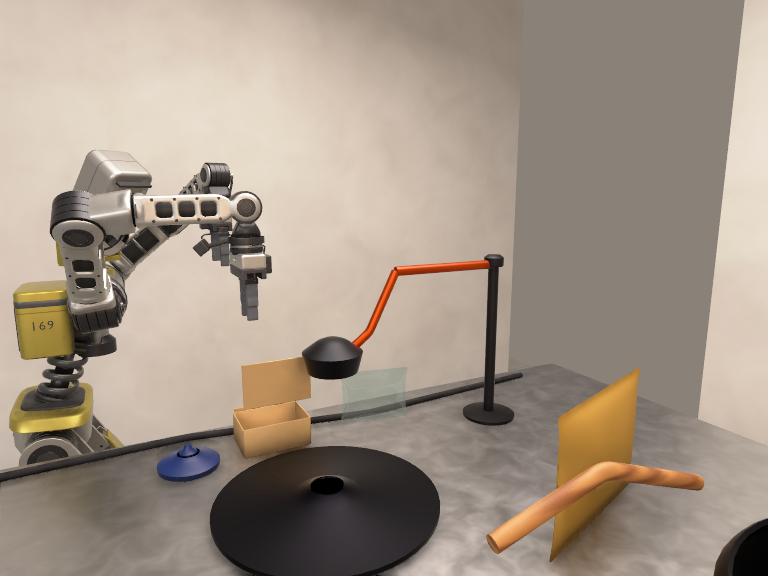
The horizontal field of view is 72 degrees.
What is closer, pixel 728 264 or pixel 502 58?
pixel 728 264

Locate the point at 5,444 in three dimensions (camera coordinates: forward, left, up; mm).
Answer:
(2144, 1541, -637)

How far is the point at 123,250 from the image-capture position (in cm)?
152.4

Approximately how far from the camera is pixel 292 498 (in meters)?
0.864

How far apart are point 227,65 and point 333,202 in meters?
0.768

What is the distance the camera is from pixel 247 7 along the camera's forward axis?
7.553 feet

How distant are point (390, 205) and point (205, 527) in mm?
2131

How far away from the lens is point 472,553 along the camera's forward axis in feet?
2.514

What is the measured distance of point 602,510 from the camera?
870mm

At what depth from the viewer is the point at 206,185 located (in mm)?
1292

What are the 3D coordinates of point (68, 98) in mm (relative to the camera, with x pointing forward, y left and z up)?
(2058, 1232, 740)

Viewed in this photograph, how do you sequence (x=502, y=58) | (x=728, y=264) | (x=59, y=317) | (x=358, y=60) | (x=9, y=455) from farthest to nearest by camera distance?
(x=502, y=58), (x=358, y=60), (x=9, y=455), (x=728, y=264), (x=59, y=317)

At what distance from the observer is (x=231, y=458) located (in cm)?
104.1

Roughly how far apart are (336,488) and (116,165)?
874 millimetres

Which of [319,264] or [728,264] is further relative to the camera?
[319,264]

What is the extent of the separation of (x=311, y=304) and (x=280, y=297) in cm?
16.6

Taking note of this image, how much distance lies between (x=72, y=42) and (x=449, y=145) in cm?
178.3

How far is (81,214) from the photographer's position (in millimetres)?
903

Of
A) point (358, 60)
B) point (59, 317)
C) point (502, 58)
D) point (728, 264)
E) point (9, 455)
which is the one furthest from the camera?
point (502, 58)

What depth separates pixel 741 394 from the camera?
6.342 ft

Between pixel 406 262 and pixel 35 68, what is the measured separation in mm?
1824

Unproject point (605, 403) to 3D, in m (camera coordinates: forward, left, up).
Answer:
(0.803, -0.338, -0.176)

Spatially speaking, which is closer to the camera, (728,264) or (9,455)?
(728,264)
